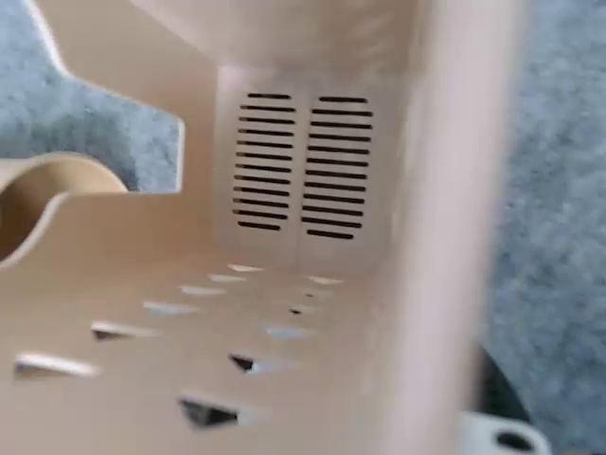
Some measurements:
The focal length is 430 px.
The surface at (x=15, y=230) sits 8.3 inches from the camera.
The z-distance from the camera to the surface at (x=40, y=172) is 8.0 inches.
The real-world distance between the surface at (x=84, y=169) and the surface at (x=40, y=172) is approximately 0.9 inches.
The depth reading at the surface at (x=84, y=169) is 7.9 inches.
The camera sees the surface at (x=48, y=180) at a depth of 8.1 inches.
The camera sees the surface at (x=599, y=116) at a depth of 6.0 inches.
